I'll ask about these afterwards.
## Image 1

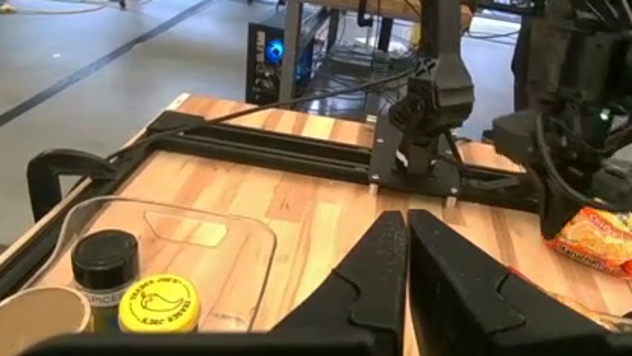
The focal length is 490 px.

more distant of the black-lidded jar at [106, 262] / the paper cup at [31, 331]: The black-lidded jar.
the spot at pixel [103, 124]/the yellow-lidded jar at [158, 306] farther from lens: The spot at pixel [103, 124].
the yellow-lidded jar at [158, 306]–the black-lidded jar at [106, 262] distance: 6.5 cm.
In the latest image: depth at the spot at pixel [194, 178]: 66.1 cm.
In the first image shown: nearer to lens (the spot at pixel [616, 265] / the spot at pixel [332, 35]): The spot at pixel [616, 265].
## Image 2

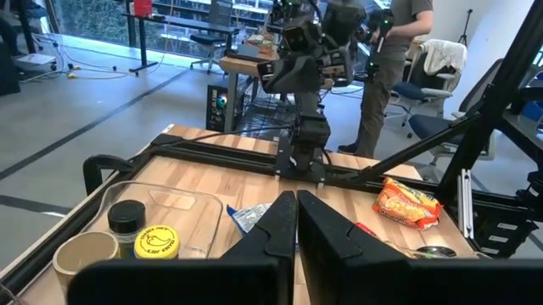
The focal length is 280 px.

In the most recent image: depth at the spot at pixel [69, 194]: 172.5 cm.
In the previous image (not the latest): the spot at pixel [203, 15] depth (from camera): 412.3 cm.
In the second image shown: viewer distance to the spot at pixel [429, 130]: 206.2 cm.
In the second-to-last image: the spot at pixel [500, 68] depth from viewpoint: 355.2 cm.
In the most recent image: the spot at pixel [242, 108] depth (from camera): 255.5 cm.
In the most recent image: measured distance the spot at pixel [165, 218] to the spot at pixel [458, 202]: 63.3 cm.
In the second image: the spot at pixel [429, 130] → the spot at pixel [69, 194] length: 253.2 cm.
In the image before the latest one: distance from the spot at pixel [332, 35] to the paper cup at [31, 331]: 270.3 cm.
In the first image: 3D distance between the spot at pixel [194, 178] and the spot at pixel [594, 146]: 47.5 cm.
